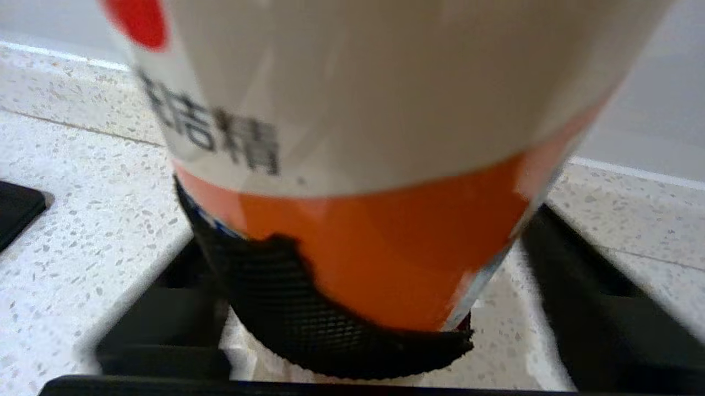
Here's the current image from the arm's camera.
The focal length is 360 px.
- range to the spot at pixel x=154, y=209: 19.4 centimetres
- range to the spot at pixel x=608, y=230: 19.6 centimetres
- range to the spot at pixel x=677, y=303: 17.3 centimetres
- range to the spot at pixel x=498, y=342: 15.9 centimetres
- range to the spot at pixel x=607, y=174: 20.6 centimetres
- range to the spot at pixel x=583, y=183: 21.3 centimetres
